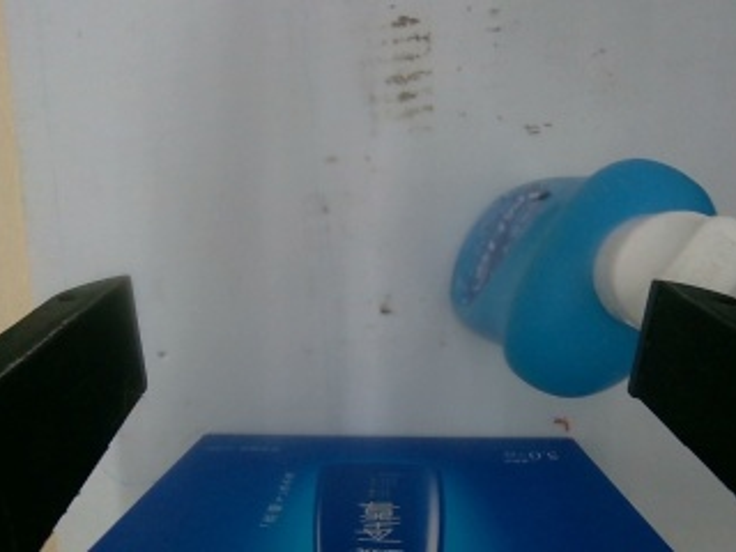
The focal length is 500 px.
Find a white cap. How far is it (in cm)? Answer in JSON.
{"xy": [679, 247], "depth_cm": 12.1}
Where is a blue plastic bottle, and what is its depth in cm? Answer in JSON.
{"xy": [523, 293], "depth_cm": 16.8}
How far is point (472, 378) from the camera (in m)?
0.321
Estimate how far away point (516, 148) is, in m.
0.306
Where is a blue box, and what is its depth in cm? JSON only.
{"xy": [258, 493], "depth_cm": 25.7}
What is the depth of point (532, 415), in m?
0.320
